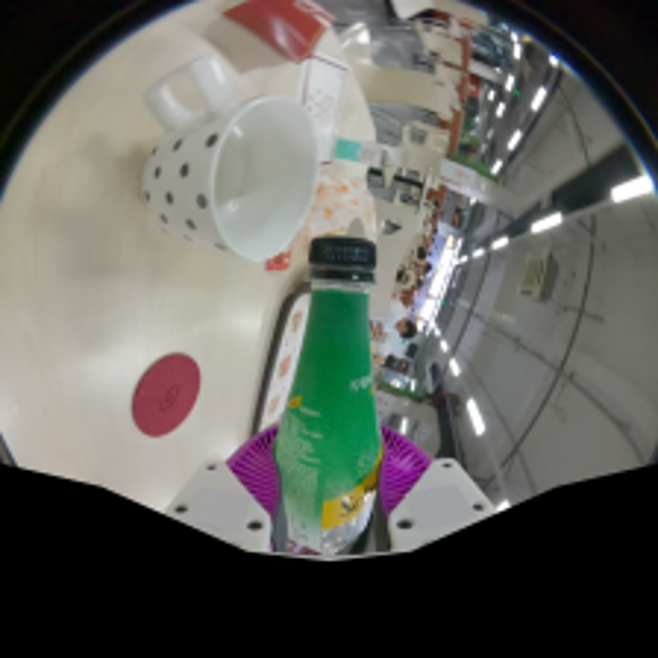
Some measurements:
- the green plastic bottle @ 333,377 distance from lens: 0.1 meters
- the round red coaster @ 168,392 depth from viewpoint: 0.2 meters
- distance from camera to pixel 544,268: 2.7 meters
